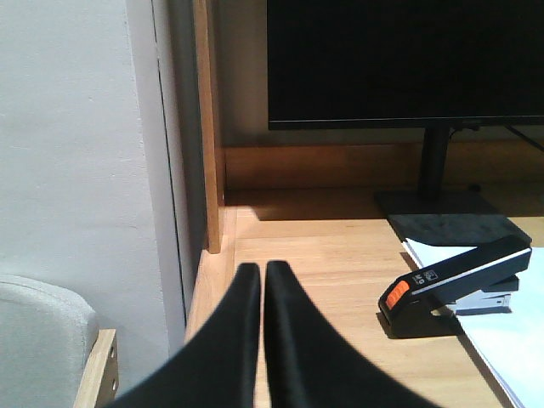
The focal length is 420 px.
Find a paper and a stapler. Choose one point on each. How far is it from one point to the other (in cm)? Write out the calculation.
Paper: at (507, 339), depth: about 37.6 cm
Stapler: at (474, 282), depth: about 38.4 cm
Difference in the image plane: about 5.5 cm
Depth difference = 38.4 - 37.6 = 0.8 cm
Total distance = sqrt(difference in the image plane^2 + depth difference^2) = sqrt(5.5^2 + 0.8^2) = 5.6 cm
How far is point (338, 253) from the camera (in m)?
0.519
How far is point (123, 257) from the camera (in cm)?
52.1
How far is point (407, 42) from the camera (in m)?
0.517
